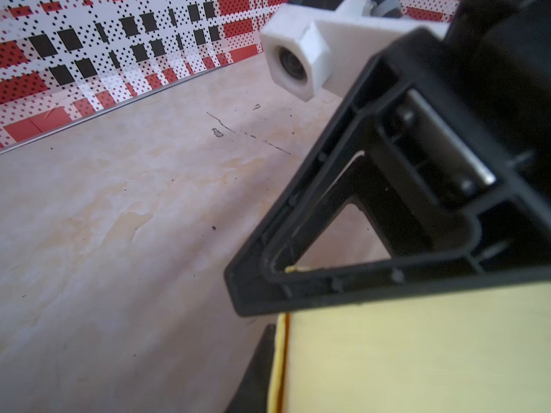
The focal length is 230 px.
### Which is at less depth: the spot at pixel x=193, y=91 or the spot at pixel x=371, y=70?
The spot at pixel x=371, y=70 is in front.

### How far is the spot at pixel x=69, y=143 to the spot at pixel x=371, y=70 in centimetres?
They're about 36.4 cm apart.

### Estimate the depth separation of the spot at pixel x=203, y=22 relative to the spot at pixel x=69, y=143. I need it in centimetres.
12.9 cm, approximately.

### What is the distance between the camera and the spot at pixel x=273, y=19 in centimetres?
Close to 11.3 cm.

### What is the depth value of the spot at pixel x=266, y=150 in centimetres?
That's 27.8 cm.

